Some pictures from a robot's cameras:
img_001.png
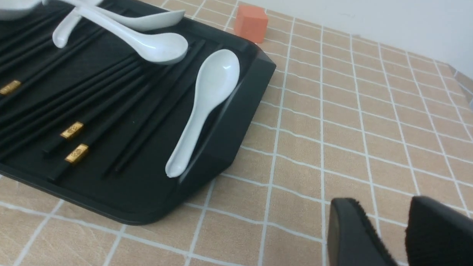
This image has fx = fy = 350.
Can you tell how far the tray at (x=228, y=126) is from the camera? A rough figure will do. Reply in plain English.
About 298 mm from the camera.

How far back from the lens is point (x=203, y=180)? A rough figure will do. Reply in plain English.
I'd estimate 262 mm.

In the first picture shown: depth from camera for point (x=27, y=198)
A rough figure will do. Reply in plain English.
The camera is 235 mm from point (x=27, y=198).

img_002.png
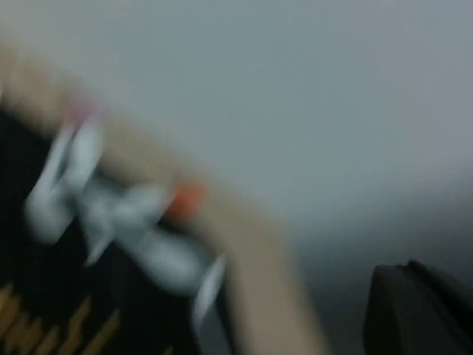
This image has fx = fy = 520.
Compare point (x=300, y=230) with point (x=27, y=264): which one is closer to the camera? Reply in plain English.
Point (x=27, y=264) is in front.

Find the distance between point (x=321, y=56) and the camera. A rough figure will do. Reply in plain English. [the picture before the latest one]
Around 498 mm.

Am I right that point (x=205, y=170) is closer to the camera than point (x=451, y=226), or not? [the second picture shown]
yes

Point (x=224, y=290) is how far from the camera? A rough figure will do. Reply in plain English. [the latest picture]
Its depth is about 691 mm.

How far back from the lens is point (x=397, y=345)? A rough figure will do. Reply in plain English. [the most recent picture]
Its depth is about 93 mm.

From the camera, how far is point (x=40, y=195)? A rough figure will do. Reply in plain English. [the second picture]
It's about 480 mm away.

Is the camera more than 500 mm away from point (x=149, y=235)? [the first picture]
no

